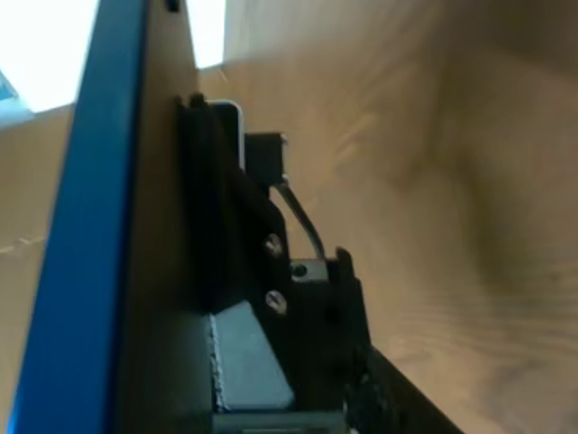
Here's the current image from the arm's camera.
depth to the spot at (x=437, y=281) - 37.3 cm
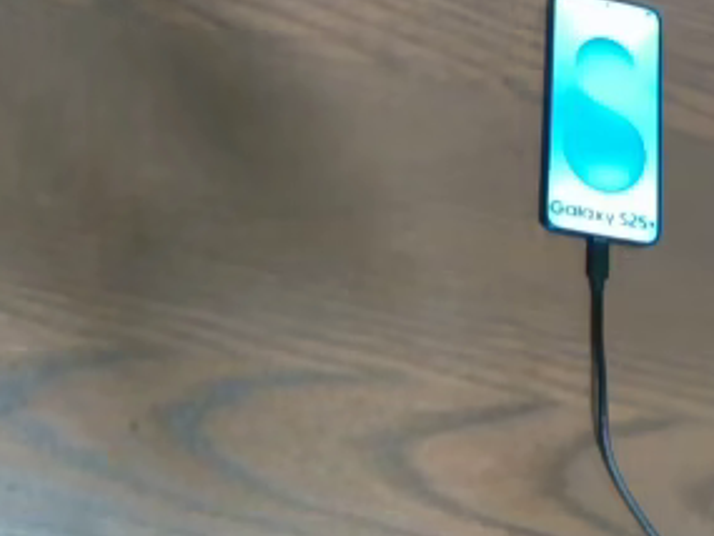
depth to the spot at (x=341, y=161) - 46.5 cm
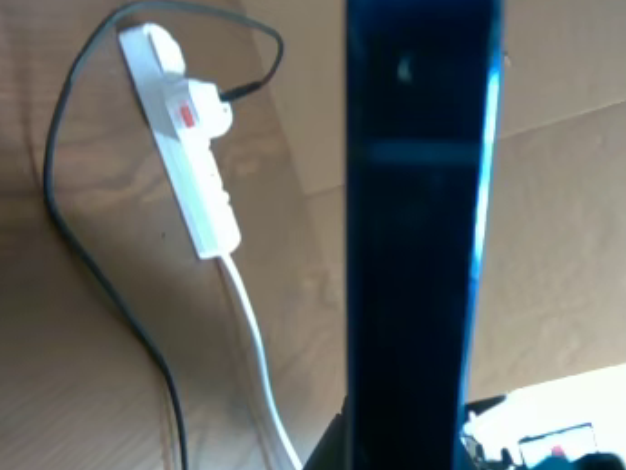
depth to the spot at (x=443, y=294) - 5.1 cm
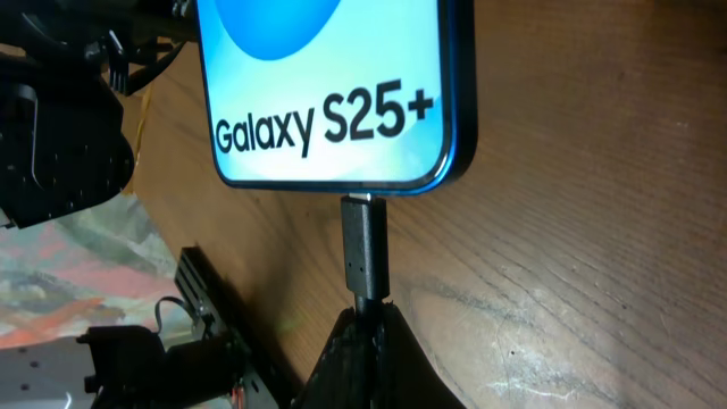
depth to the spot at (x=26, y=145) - 17.1 cm
